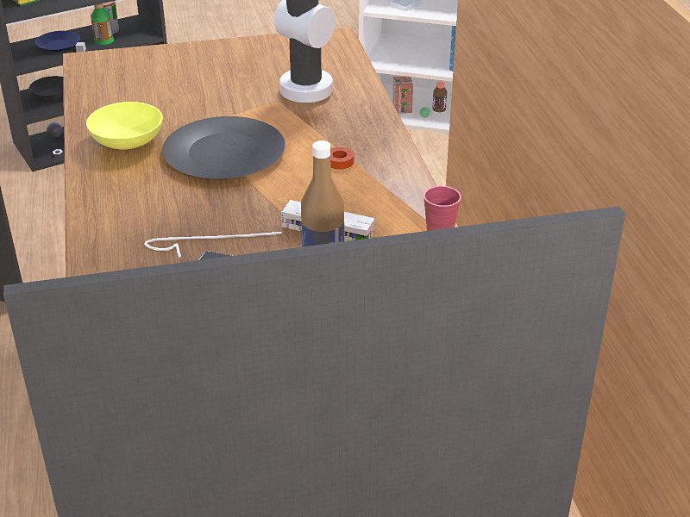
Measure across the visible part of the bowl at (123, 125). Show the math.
Actual span ≈ 16.1 cm
Edges: (87, 125), (160, 125)
Span in the image = 160 - 87 = 73 px
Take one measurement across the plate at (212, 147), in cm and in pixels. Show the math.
Actual span ≈ 26.7 cm
Edges: (162, 147), (284, 147)
Span in the image = 284 - 162 = 122 px
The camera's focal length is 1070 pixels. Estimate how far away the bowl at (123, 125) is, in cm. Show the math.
Distance from the camera = focal length · actual span / span in the image = 1070 · 16.1 / 73 = 236.0 cm
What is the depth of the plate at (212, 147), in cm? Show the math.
Distance from the camera = focal length · actual span / span in the image = 1070 · 26.7 / 122 = 234.2 cm
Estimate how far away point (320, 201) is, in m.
1.82
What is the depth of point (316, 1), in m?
2.42
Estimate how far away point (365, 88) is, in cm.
259.6
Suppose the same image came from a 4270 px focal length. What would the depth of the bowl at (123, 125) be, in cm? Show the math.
Distance from the camera = focal length · actual span / span in the image = 4270 · 16.1 / 73 = 941.7 cm
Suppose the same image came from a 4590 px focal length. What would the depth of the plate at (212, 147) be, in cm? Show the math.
Distance from the camera = focal length · actual span / span in the image = 4590 · 26.7 / 122 = 1004.5 cm
